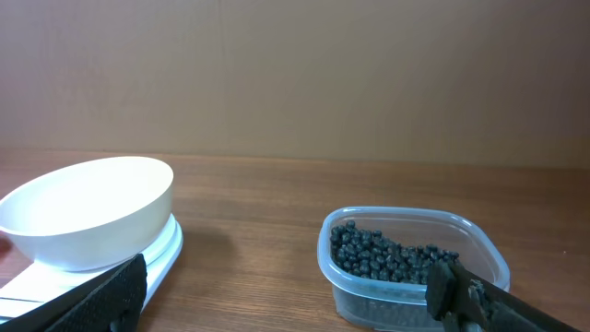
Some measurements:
Which lateral direction should the white scale at (41,282) be displaced in so that it is horizontally centred in the frame, the camera remaining stationary? right
So in this frame, is the white bowl at (85,216) off to the right or the left of the gripper? left
Image-space vertical direction of the white scale at (41,282) relative to the white bowl at (85,216): up or down? down
Would the fingertips end up beyond the white scale at (41,282) if the gripper moved forward exactly 10 centimeters? Return a boolean. false
